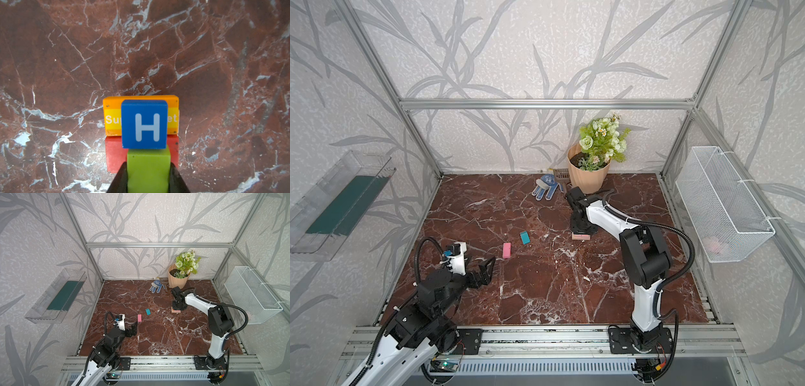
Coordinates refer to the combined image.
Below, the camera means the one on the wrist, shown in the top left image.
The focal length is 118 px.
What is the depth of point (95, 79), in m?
0.13
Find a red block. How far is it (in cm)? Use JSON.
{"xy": [114, 154], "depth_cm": 9.5}
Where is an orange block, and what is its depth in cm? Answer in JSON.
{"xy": [110, 118], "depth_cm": 9.1}
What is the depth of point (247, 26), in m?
0.12
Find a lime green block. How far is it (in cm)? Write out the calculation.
Location: (148, 173)
Edge pixels: (127, 169), (169, 170)
Size in pixels = sqrt((169 - 127)^2 + (170 - 169)^2) = 42 px
Actual size: about 3.0 cm
Distance from the camera = focal length * actual size / size in pixels = 118 * 3.0 / 42 = 8.4 cm
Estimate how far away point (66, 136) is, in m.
0.14
